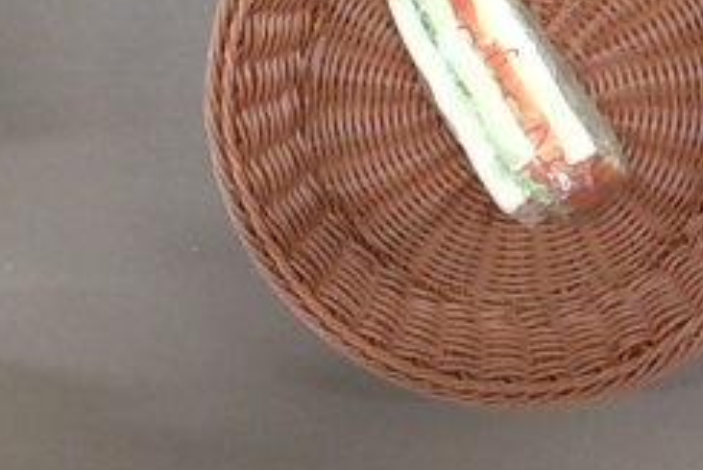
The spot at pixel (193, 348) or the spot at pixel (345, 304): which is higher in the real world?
the spot at pixel (345, 304)

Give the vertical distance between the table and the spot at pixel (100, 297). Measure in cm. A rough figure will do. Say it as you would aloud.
zero centimetres

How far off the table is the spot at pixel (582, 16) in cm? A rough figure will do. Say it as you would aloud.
two centimetres

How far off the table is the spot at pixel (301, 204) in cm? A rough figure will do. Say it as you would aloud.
three centimetres

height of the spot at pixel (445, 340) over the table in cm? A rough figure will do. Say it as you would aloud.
three centimetres

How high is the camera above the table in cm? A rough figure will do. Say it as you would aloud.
fifty-eight centimetres

